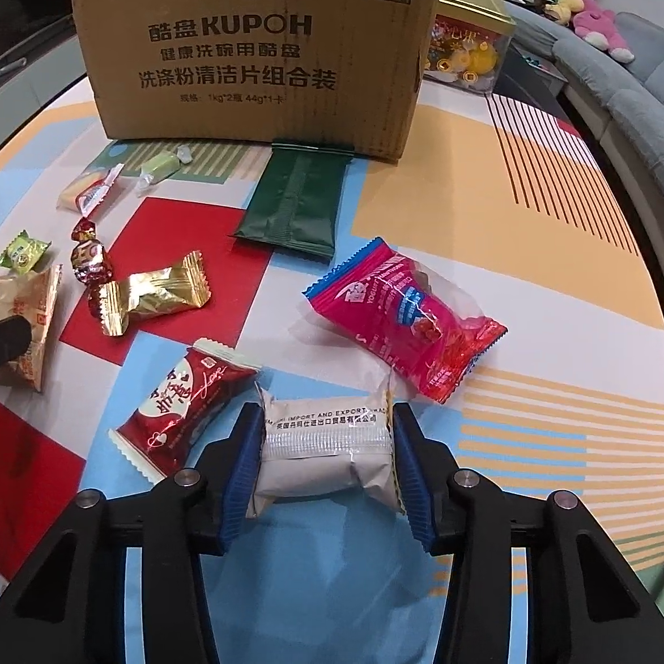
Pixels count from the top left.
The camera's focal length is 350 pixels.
<question>For the pink-red packet near (x=378, y=297), is its width over 8 cm?
A) Yes
B) No</question>
<answer>B)</answer>
<question>Work out whether the dark green pouch or the gold-wrapped candy near (x=180, y=286) is the more distant one.
A) the gold-wrapped candy
B) the dark green pouch</question>
<answer>B)</answer>
<question>The silver-white snack pack — depth?
A) 3.6 cm
B) 9.9 cm
C) 2.2 cm
D) 6.0 cm</question>
<answer>B)</answer>
<question>Straight-line distance, the gold-wrapped candy near (x=180, y=286) to the silver-white snack pack near (x=322, y=445)?
A) 17.1 cm
B) 10.0 cm
C) 5.8 cm
D) 29.4 cm</question>
<answer>B)</answer>
